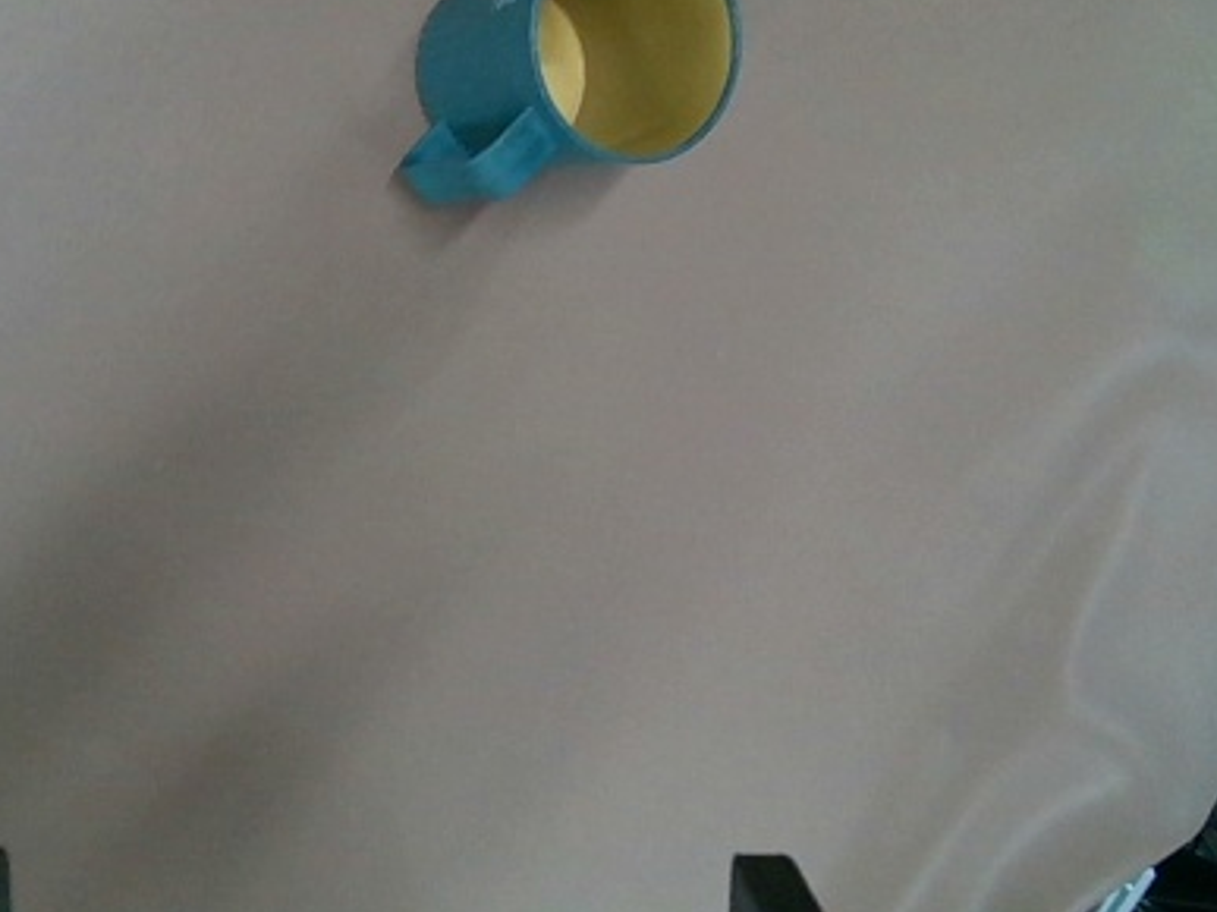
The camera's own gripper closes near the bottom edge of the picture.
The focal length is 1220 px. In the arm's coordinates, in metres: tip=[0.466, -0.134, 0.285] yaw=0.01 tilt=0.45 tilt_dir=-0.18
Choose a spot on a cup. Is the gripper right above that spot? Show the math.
Cup: at (589, 48)
Where the gripper would land: (61, 474)
Offset right in the image ≈ 0.199 m
Offset up in the image ≈ 0.147 m
Image right, in the arm's axes = (cos(yaw), sin(yaw)) = (cos(0.01), sin(0.01)) = (1.000, 0.010)
Image up, in the arm's axes = (-sin(yaw), cos(yaw)) = (-0.010, 1.000)
Move = offset right × image right + offset up × image up = 0.199 × (1.000, 0.010) + 0.147 × (-0.010, 1.000) = (0.198, 0.149) m
Target = tip + move = (0.466, -0.134) + (0.198, 0.149) = (0.664, 0.015) m
Length of the move = √(0.198² + 0.149²) = 0.248 m
Lined up (within 0.02 m)? 0.248 ≥ 0.02, so no
